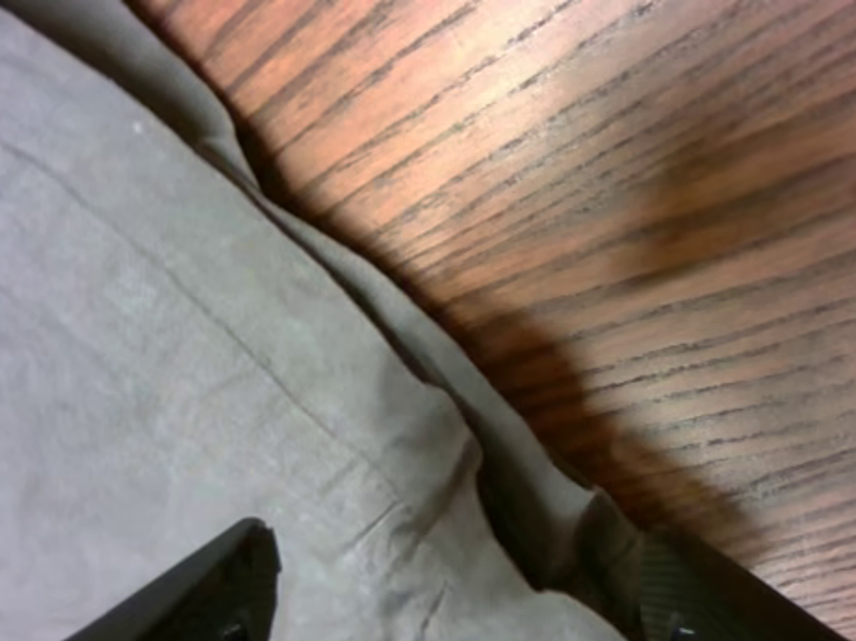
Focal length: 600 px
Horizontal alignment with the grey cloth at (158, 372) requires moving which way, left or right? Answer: Left
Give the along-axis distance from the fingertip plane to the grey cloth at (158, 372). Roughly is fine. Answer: ~0.07 m
